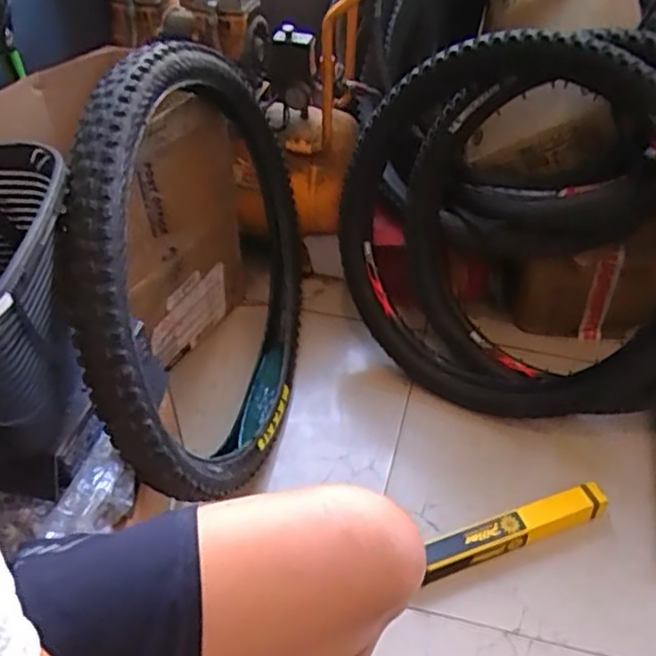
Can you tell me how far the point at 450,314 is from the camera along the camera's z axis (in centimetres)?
138.0

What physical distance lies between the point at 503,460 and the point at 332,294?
1.750 feet

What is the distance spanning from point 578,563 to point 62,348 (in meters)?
0.830

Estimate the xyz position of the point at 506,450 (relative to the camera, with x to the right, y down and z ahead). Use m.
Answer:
(0.331, 0.227, 1.215)

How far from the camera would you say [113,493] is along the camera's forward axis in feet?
2.589

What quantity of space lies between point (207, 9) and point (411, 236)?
0.574 m

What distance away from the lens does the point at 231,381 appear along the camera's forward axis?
4.632 ft

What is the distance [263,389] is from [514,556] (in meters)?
0.537

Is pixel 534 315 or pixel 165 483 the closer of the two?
pixel 165 483

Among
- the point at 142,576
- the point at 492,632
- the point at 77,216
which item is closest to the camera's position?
the point at 142,576

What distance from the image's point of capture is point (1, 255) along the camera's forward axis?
0.839m

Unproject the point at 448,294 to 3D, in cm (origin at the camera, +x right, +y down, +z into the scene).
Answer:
(25.3, -7.0, 137.7)

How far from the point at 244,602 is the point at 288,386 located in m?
0.805

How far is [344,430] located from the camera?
1.238 metres

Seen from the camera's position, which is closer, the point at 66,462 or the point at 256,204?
the point at 66,462

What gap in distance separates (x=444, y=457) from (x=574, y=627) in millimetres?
373

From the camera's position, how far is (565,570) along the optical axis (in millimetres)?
1028

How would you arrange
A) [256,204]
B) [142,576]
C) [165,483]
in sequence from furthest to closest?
1. [256,204]
2. [165,483]
3. [142,576]

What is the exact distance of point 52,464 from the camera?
0.749m

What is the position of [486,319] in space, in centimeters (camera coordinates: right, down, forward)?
(35.5, -1.9, 147.2)

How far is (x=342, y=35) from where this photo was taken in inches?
53.94

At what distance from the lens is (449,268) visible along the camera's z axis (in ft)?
4.518

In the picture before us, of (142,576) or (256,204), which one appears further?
(256,204)
